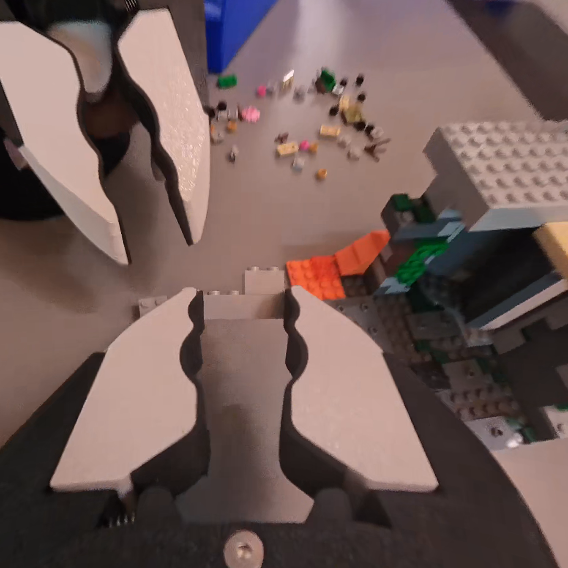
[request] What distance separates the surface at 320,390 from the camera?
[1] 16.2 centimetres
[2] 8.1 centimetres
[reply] [2]
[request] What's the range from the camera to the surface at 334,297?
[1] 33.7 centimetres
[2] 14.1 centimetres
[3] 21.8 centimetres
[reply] [3]
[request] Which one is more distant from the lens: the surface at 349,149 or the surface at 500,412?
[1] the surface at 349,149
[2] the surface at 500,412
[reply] [1]
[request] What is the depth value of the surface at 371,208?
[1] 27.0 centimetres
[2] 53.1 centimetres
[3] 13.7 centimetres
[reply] [1]
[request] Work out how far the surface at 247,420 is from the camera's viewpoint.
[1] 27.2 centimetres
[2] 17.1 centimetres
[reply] [2]
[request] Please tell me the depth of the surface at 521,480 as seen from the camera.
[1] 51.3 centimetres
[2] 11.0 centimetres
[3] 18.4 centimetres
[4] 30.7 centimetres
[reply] [3]
